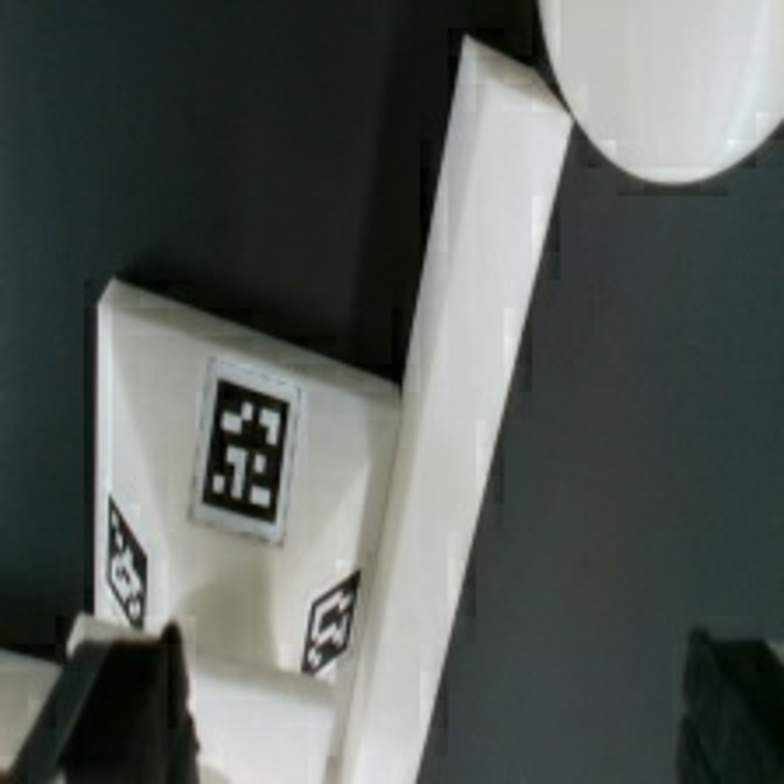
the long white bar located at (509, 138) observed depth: 0.123m
